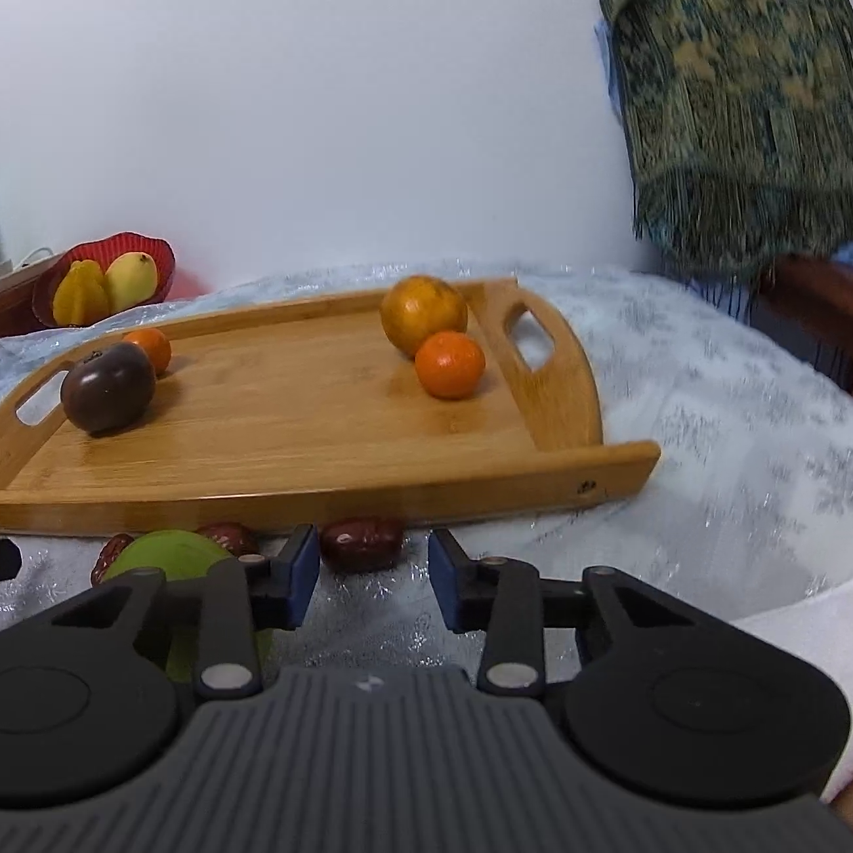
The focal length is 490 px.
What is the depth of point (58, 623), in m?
0.066
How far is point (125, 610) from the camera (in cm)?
7.1
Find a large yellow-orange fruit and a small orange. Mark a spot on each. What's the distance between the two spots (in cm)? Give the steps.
Large yellow-orange fruit: pixel (422, 306), depth ≈ 27.3 cm
Small orange: pixel (448, 362), depth ≈ 24.1 cm
Difference across the image ≈ 3.7 cm
Depth difference = 27.3 - 24.1 = 3.2 cm
Straight-line distance = sqrt(difference across the image^2 + depth difference^2) = sqrt(3.7^2 + 3.2^2) = 4.9 cm
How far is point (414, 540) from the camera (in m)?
0.181
